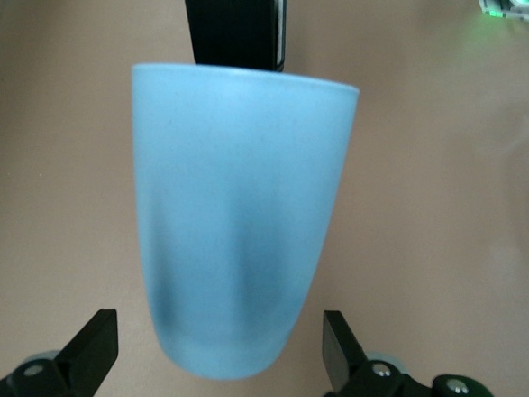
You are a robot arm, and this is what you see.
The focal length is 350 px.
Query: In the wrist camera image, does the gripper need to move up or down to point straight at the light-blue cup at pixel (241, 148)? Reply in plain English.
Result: In the wrist camera frame, the gripper points at the light-blue cup by going up.
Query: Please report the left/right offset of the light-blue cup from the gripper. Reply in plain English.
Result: I need to move sideways to line up with the light-blue cup, and the move is 0.010 metres right.
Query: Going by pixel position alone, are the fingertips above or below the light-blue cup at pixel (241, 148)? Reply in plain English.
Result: In the picture, the fingertips are below the light-blue cup at pixel (241, 148).
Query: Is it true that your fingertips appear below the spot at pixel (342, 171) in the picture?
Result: Yes.
